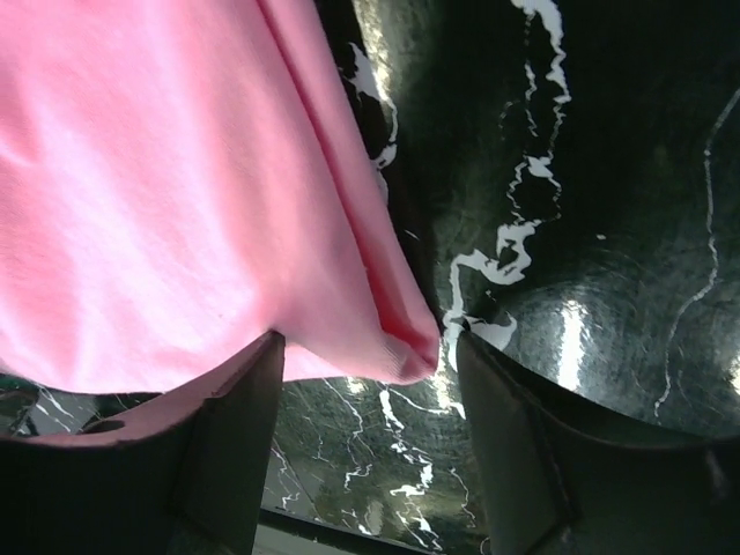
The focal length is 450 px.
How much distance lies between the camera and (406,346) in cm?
14.2

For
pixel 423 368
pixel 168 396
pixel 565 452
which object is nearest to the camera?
pixel 565 452

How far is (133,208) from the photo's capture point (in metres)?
0.13

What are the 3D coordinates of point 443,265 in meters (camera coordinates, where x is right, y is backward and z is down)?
(0.020, -0.133, -0.005)

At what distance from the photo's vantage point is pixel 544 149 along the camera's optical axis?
0.337 ft

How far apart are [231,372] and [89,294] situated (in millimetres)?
96

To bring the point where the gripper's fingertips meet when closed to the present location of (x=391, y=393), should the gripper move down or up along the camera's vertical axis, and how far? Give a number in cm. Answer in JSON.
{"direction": "down", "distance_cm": 2.6}

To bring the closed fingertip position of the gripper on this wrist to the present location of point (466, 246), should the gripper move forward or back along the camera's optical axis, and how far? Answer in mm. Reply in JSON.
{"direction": "back", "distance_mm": 23}

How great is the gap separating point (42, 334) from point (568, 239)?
206mm

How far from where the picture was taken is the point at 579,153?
0.329 ft

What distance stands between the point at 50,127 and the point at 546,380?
0.470 ft

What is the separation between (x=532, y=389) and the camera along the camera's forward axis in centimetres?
9.3

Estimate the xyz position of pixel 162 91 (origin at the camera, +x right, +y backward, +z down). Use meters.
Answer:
(-0.051, -0.108, -0.046)

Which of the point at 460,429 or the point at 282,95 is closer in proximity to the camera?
the point at 282,95

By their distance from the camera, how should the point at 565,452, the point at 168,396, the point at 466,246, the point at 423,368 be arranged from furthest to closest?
the point at 423,368
the point at 466,246
the point at 168,396
the point at 565,452

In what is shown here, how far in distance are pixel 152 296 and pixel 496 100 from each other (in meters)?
0.13

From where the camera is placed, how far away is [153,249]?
0.466 ft

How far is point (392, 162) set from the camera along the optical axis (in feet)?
0.39

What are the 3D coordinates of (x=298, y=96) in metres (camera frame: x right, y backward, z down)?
(-0.017, -0.102, -0.042)

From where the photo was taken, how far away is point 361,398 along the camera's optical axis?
0.19 m

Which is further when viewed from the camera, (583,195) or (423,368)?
(423,368)

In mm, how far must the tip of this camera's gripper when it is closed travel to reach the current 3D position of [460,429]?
65

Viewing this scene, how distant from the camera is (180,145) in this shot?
4.55 inches

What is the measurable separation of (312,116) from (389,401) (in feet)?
0.41

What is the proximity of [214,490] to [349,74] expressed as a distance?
9.5cm

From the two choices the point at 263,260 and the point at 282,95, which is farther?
the point at 263,260

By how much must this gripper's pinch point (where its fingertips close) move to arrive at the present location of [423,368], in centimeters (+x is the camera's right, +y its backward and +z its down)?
(1.8, -0.1, 0.9)
